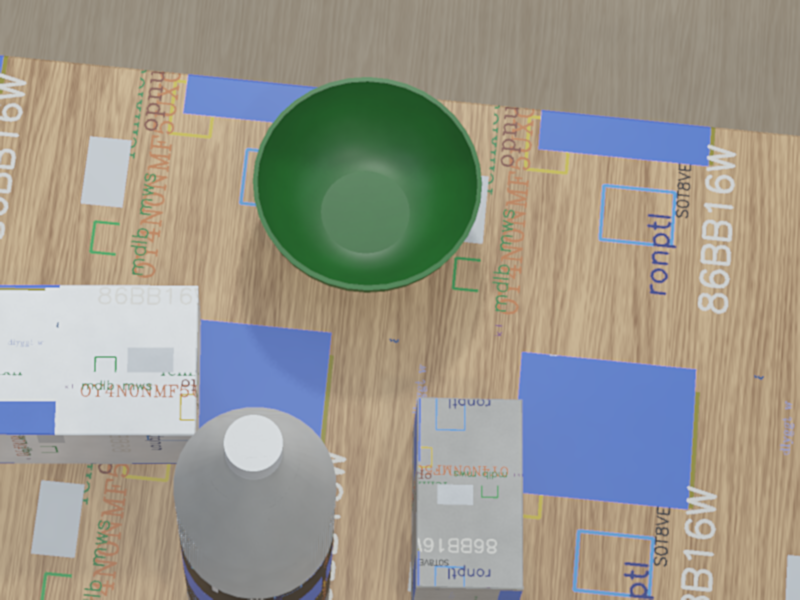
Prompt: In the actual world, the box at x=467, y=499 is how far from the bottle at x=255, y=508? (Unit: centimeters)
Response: ~24 centimetres

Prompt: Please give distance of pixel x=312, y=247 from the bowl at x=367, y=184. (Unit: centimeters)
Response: That's roughly 6 centimetres.

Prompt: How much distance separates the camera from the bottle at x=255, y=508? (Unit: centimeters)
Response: That's 146 centimetres.

